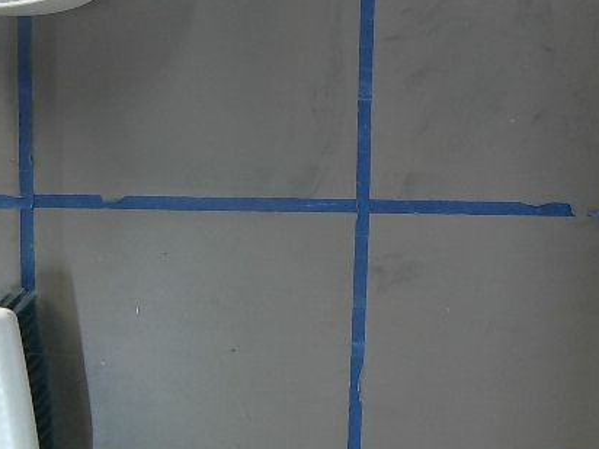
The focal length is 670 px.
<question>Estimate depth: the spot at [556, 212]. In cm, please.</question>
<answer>Roughly 48.9 centimeters.</answer>
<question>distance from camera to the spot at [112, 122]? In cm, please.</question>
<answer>Roughly 48.0 centimeters.</answer>
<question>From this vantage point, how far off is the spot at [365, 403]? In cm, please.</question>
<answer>Roughly 50.3 centimeters.</answer>
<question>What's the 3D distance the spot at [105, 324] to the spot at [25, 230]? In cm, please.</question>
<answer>Roughly 9.0 centimeters.</answer>
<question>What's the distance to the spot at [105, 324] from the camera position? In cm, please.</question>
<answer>Roughly 49.5 centimeters.</answer>
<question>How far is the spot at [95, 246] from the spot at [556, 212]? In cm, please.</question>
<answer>Roughly 33.6 centimeters.</answer>
